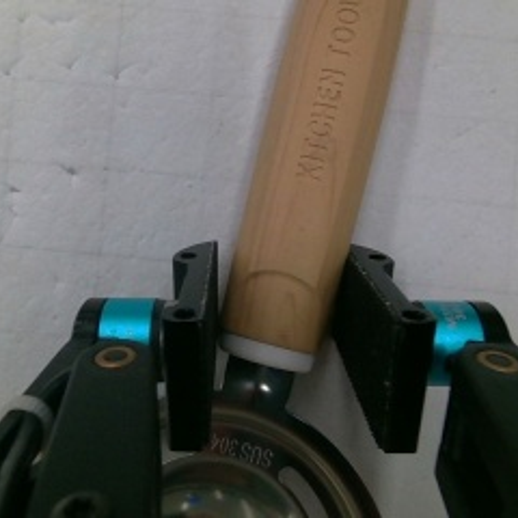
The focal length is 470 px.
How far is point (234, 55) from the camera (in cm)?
11.0
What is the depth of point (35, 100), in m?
0.110
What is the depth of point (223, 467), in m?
0.083
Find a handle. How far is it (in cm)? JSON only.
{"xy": [329, 96], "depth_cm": 9.2}
